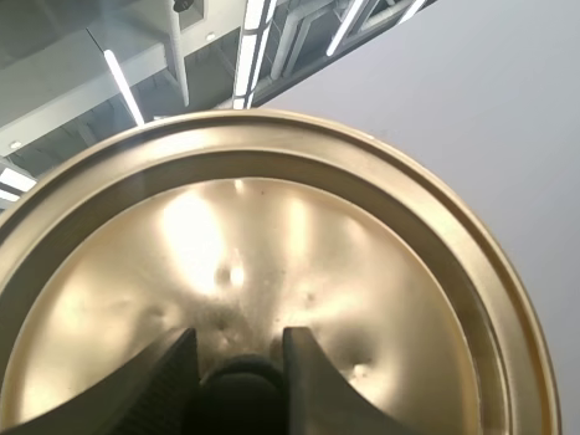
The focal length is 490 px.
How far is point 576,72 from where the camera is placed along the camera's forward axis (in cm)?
47.4

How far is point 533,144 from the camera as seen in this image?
46.7 centimetres

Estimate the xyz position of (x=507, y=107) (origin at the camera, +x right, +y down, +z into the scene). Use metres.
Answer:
(0.208, -0.105, 0.463)

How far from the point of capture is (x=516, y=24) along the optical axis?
461mm

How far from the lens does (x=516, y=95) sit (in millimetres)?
464

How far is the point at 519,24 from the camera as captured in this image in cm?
46.1

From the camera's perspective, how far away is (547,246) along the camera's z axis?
1.553 ft

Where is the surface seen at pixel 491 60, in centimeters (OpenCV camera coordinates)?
(19.0, -14.9, 45.7)

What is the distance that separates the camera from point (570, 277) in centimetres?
47.6

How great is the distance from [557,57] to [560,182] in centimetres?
12.1

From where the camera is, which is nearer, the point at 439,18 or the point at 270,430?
the point at 270,430

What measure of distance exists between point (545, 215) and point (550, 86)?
12.6 cm

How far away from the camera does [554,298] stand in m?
0.471

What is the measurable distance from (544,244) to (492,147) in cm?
11.0

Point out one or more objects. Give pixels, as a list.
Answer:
- gold lid (258, 266)

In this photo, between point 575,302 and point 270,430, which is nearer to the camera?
point 270,430

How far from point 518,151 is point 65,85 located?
2.140 metres
